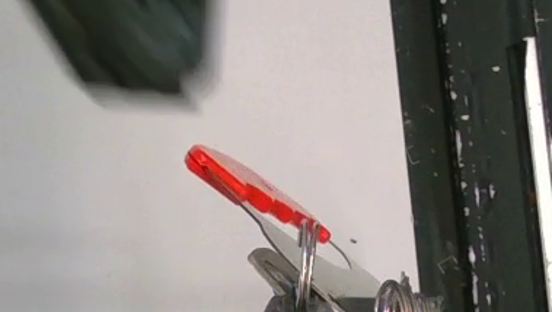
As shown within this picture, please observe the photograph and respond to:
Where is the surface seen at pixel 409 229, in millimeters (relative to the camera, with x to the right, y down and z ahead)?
(95, 52, 434)

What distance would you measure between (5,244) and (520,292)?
392 millimetres

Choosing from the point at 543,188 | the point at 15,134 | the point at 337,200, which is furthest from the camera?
the point at 15,134

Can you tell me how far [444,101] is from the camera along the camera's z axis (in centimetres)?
43.9

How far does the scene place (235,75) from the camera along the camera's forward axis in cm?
47.6

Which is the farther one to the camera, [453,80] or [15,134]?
[15,134]

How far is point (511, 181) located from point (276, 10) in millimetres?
209

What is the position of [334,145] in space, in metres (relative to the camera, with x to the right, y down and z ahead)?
(0.042, -0.007, 0.453)

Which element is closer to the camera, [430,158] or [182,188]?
[430,158]

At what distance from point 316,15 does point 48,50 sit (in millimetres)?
213

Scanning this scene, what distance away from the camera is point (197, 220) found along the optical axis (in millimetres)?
468

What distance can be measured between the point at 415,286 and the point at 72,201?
0.885 feet

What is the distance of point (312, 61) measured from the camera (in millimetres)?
464

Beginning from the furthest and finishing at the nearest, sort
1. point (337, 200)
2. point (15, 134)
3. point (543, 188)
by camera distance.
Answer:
point (15, 134), point (337, 200), point (543, 188)

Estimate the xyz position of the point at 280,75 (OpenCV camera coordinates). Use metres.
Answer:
(0.004, -0.058, 0.468)

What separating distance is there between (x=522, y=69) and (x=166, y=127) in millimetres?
258

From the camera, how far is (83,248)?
0.486 meters

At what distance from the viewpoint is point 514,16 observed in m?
0.431

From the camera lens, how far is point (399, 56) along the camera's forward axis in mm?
451

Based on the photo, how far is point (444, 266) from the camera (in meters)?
0.425

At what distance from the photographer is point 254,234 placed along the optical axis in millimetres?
457

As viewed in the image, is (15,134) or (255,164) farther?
(15,134)

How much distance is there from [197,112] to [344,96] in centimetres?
11.1
